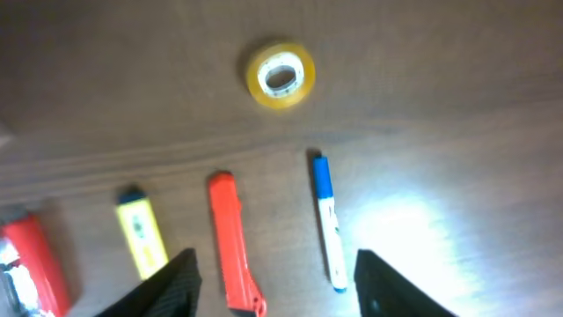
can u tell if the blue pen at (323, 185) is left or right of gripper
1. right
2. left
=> 1.
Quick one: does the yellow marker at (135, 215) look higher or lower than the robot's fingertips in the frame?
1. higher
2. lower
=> 1.
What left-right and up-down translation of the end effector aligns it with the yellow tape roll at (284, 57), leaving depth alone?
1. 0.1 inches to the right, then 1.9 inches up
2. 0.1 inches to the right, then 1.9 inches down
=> 1.
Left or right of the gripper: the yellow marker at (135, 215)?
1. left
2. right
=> 1.
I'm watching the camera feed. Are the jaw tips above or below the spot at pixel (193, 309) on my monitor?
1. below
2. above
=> 2.
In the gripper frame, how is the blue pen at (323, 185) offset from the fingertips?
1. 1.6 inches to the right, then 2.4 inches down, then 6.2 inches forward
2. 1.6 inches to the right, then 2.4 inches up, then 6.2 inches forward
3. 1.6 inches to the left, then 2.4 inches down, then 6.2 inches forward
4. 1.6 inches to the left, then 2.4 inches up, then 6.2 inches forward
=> 1.
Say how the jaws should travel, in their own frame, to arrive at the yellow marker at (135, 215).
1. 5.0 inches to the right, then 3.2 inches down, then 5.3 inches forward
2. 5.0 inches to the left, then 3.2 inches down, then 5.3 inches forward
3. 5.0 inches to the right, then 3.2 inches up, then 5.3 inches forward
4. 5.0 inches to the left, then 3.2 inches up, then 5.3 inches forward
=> 2.
